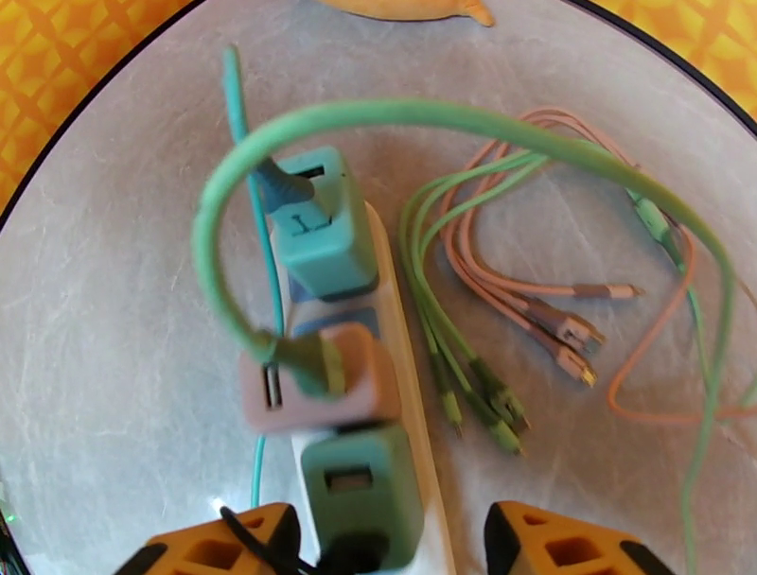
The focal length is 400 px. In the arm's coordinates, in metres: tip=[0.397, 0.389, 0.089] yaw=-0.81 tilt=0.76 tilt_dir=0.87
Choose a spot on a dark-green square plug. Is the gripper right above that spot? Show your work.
Dark-green square plug: at (360, 493)
Where the gripper would land: (400, 504)
Gap right in the image ≈ -0.011 m
Gap up in the image ≈ 0.003 m
Image right, in the arm's axes = (cos(yaw), sin(yaw)) = (cos(-0.81), sin(-0.81)) = (0.689, -0.724)
Image up, in the arm's axes = (-sin(yaw), cos(yaw)) = (0.724, 0.689)
Move = gap right × image right + gap up × image up = -0.011 × (0.689, -0.724) + 0.003 × (0.724, 0.689) = (-0.005, 0.010) m
Goal = tip + move = (0.397, 0.389) + (-0.005, 0.010) = (0.392, 0.399) m
Distance to move = √((-0.005)² + 0.010²) = 0.011 m
Lined up (within 0.02 m)? 0.011 < 0.02, so yes
